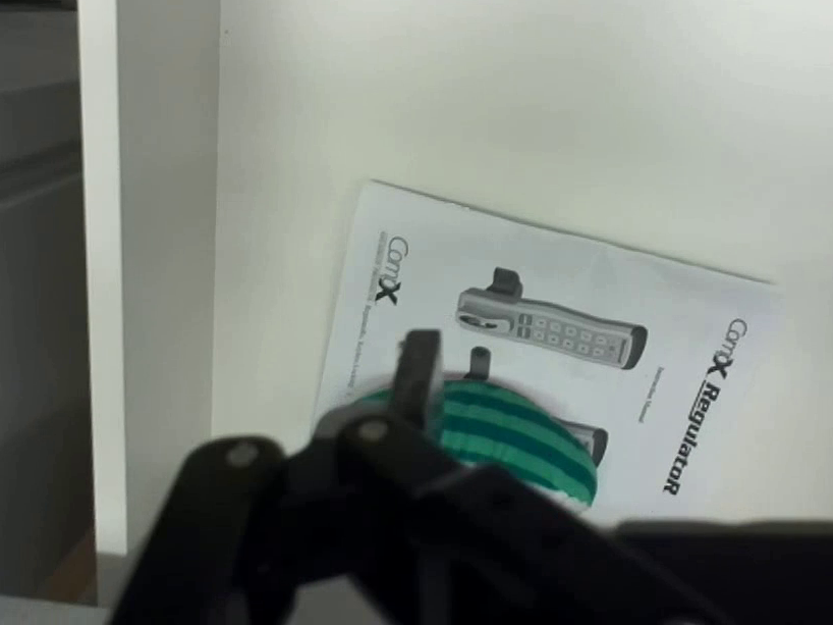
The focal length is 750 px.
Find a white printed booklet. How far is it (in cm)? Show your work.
Pixel: (698, 299)
Endpoints: (334, 310), (737, 415)
Span in pixels = √((737 - 334)² + (415 - 310)²) = 416 px
True span ≈ 21.6 cm
Distance = focal length · true span / span in pixels = 750 · 21.6 / 416 = 38.9 cm
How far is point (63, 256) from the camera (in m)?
0.447
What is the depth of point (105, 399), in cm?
29.9
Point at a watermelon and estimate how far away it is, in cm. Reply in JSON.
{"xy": [514, 431], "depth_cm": 35.8}
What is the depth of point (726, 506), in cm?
41.1
